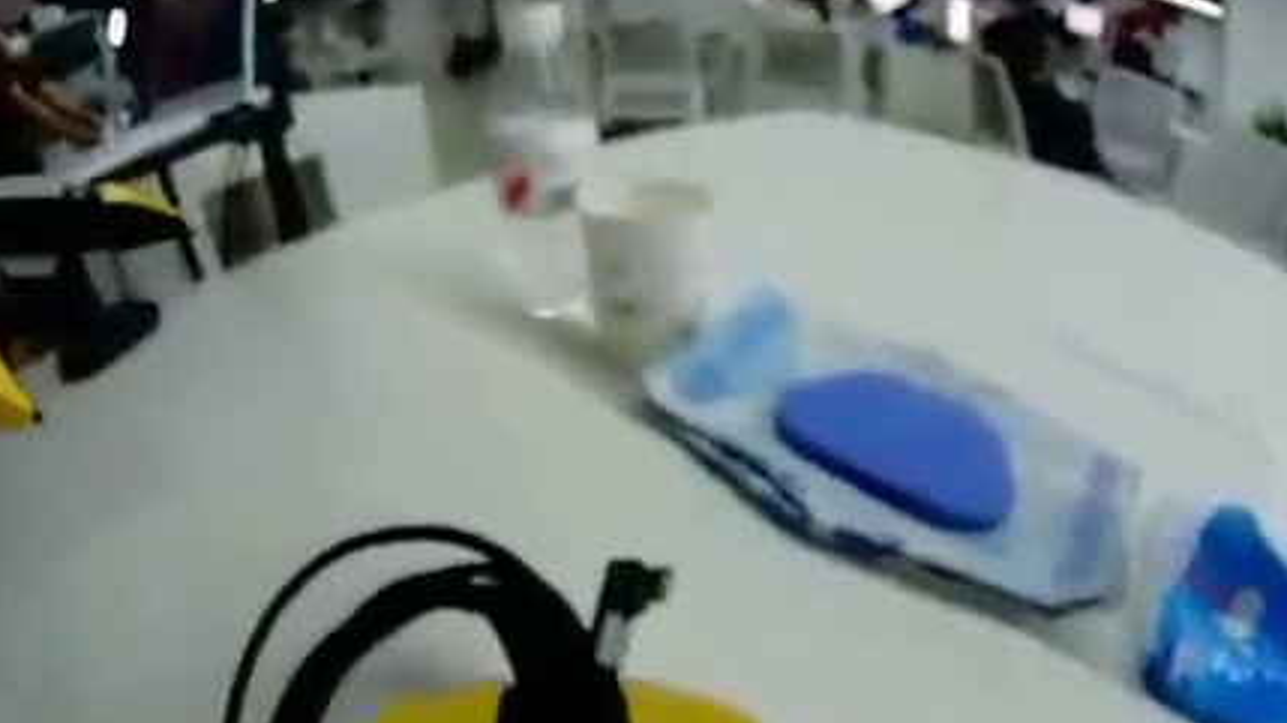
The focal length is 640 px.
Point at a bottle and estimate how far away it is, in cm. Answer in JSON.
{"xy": [544, 139], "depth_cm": 30.9}
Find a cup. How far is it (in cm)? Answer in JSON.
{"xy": [646, 226], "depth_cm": 26.7}
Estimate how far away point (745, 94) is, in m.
2.556
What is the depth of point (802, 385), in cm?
26.7
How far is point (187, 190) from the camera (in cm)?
146.3
